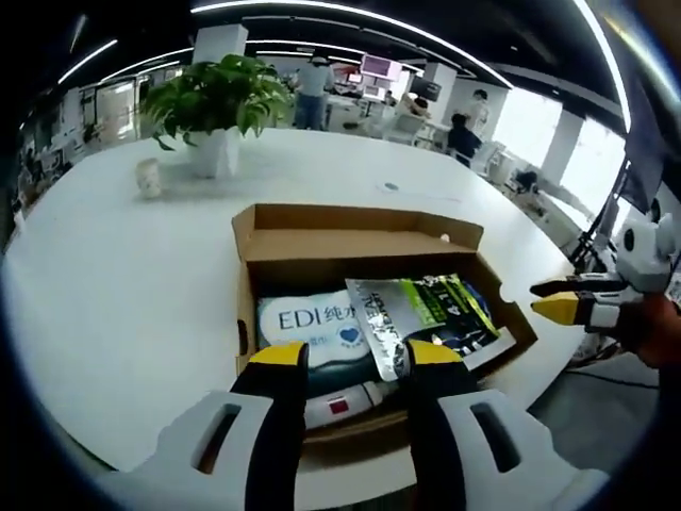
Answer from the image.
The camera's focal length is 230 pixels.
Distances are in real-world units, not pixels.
The distance from pixel (363, 373) to pixel (516, 102) is 655.7 centimetres.
Pixel (435, 236) sits 37.3 centimetres from the camera.
The camera is separated from pixel (363, 373) by 17.6 centimetres.
From the viewpoint of this photo, pixel (432, 105) is 524.0 centimetres away.
Depth-wise, of the blue-and-white soft pack at (320, 325) and the shoe box at (362, 276), the nearer is the blue-and-white soft pack.
